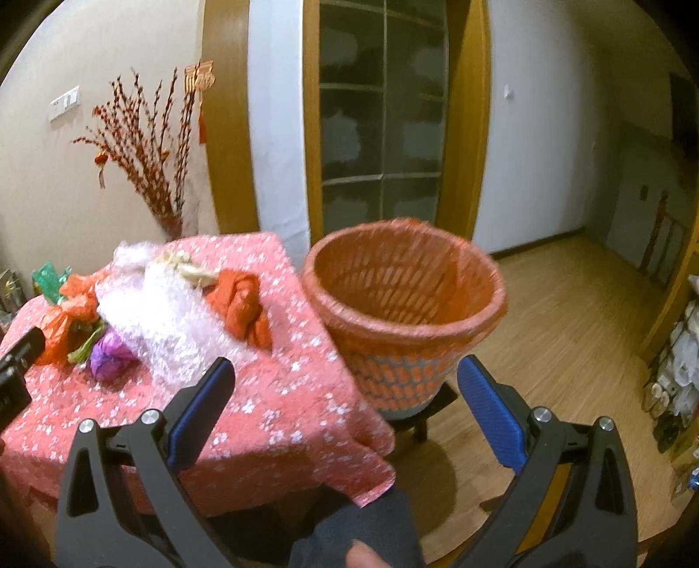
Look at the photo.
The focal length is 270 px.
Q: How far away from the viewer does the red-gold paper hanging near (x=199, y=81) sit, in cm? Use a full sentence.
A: From the viewpoint of this photo, the red-gold paper hanging near (x=199, y=81) is 33.7 cm away.
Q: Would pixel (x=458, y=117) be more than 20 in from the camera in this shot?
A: Yes
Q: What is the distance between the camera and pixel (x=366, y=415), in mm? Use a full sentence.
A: Pixel (x=366, y=415) appears at a camera distance of 216 mm.
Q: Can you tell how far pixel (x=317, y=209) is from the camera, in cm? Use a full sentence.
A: Measured from the camera, pixel (x=317, y=209) is 104.0 cm away.
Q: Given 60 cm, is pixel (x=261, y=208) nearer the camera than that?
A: No
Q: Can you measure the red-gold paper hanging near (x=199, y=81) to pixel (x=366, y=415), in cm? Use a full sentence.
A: distance from the red-gold paper hanging near (x=199, y=81) to pixel (x=366, y=415) is roughly 59.5 cm
